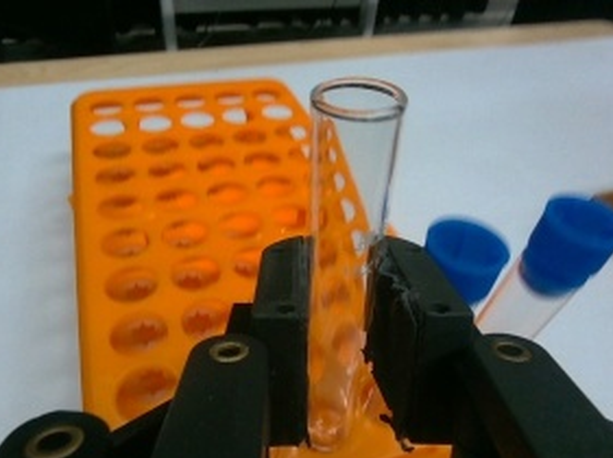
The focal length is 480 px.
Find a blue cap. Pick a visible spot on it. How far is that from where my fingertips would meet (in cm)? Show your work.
Where the fingertips would meet: at (337, 294), depth ≈ 11.4 cm
Blue cap: at (581, 232), depth ≈ 9.5 cm
Forward = object depth - fingertip depth = 9.5 - 11.4 = -1.9 cm
Right of the fingertips ≈ 4.8 cm
Down from the fingertips ≈ -1.4 cm
Distance = √(forward² + right² + down²) = √((-1.9)² + 4.8² + (-1.4)²) = 5.3 cm
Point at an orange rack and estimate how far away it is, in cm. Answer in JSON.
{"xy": [193, 151], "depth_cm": 23.2}
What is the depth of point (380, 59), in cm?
45.4
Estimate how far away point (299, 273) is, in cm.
8.5
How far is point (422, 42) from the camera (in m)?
0.553
